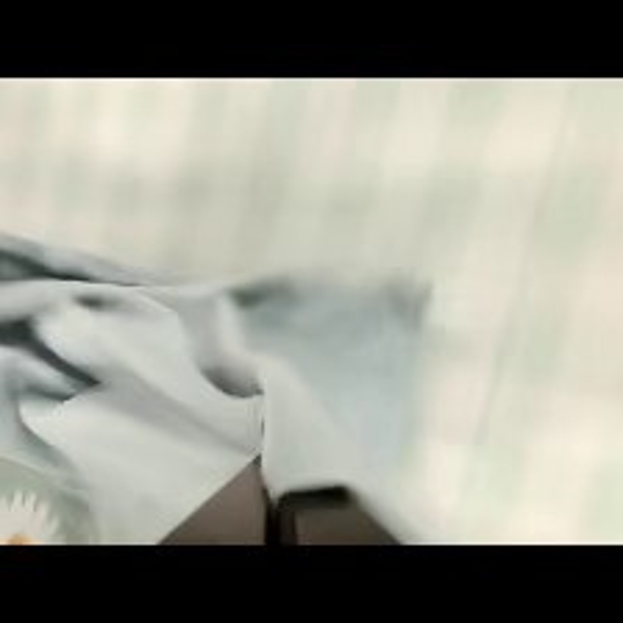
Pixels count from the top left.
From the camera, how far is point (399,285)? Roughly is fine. 46 centimetres.
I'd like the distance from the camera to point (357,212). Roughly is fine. 47 centimetres.
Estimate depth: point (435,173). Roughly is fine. 44 centimetres.
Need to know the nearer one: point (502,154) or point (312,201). Point (502,154).
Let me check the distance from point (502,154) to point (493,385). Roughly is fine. 15 centimetres.
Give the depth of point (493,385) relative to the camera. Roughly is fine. 43 centimetres.
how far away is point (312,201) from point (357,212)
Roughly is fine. 4 centimetres.
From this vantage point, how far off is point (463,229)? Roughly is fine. 43 centimetres.
